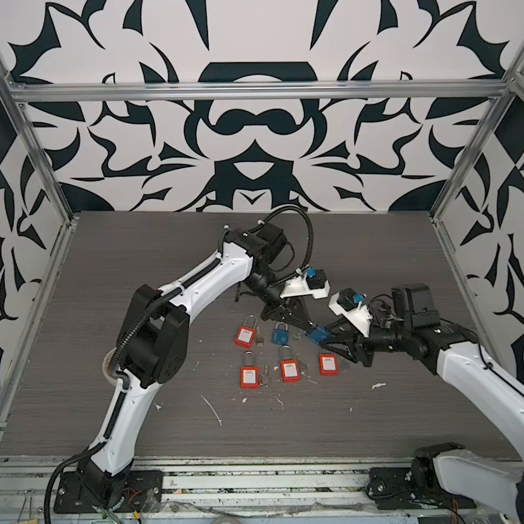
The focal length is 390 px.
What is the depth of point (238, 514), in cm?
74.2
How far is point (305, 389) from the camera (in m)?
0.893
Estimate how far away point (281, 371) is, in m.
0.904
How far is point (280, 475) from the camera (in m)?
0.785
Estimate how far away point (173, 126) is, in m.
1.054
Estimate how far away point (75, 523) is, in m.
0.721
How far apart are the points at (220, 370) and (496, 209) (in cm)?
81.9
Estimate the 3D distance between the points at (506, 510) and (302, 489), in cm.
36.6
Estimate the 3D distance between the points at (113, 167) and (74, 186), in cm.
16.0
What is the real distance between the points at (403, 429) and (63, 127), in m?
1.113
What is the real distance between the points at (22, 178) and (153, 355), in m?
0.751
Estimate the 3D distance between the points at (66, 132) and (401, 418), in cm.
109.3
